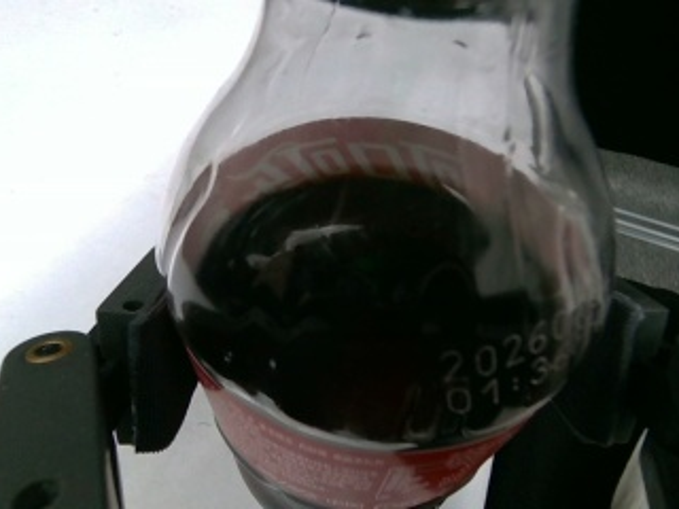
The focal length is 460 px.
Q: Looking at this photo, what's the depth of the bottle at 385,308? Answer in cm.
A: 6.4 centimetres
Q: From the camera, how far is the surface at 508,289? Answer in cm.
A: 6.6 centimetres
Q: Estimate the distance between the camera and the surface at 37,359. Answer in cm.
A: 6.8 centimetres
